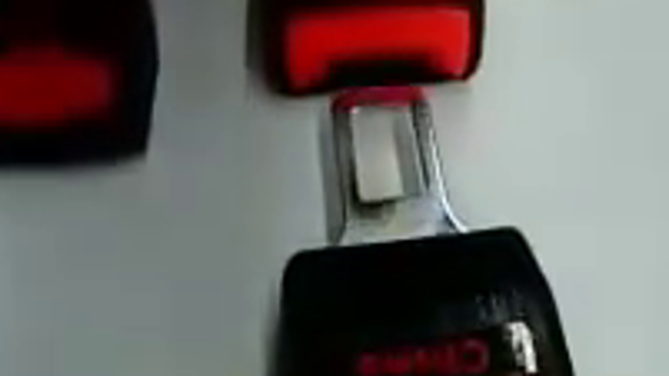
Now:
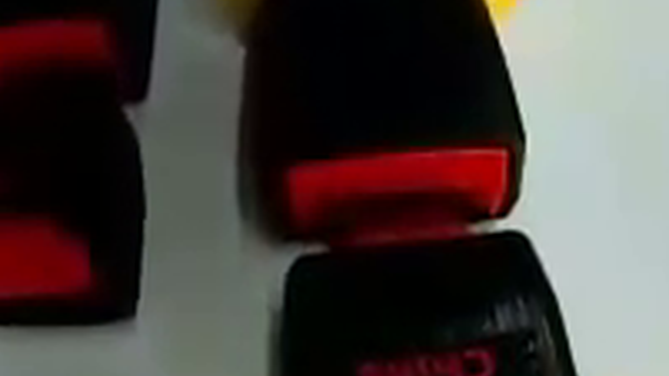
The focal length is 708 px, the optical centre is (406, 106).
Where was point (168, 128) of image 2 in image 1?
[182, 8]
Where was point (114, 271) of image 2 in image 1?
[132, 101]
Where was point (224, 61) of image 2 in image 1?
out of view
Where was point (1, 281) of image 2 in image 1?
[31, 112]
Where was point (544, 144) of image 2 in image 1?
[510, 18]
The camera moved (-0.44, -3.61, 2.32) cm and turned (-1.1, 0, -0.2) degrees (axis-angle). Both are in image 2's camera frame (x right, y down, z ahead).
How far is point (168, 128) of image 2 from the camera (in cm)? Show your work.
In image 1: (182, 8)
Lens distortion: too large to triangulate
Depth by eye ≈ 16.4 cm
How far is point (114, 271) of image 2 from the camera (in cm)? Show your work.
In image 1: (132, 101)
Lens distortion: too large to triangulate
Depth by eye ≈ 12.6 cm
